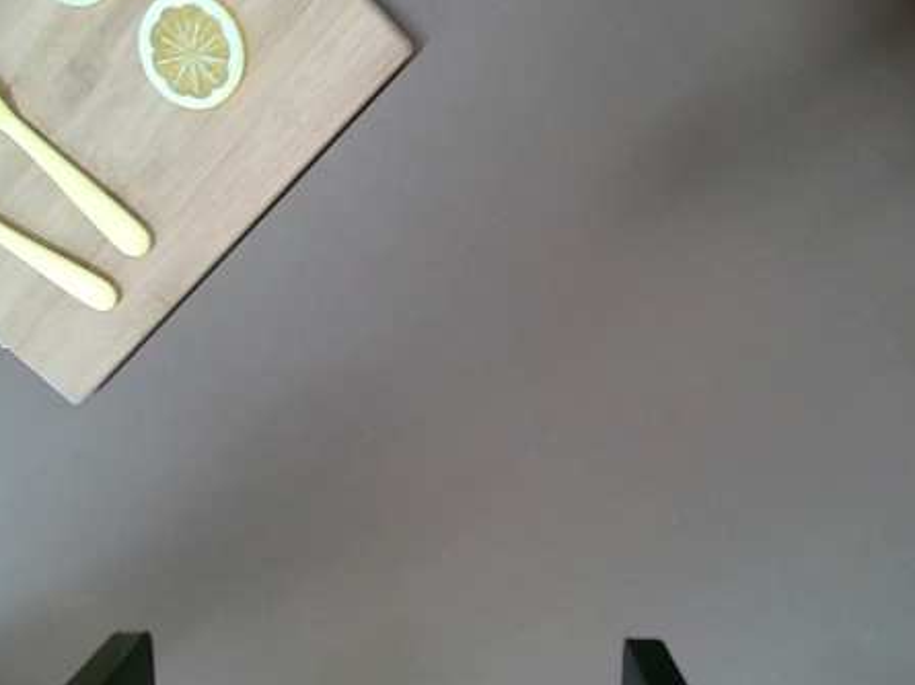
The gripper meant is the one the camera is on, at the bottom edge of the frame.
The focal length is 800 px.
### Fingertips to the board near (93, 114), what's the distance in inches?
15.6 in.

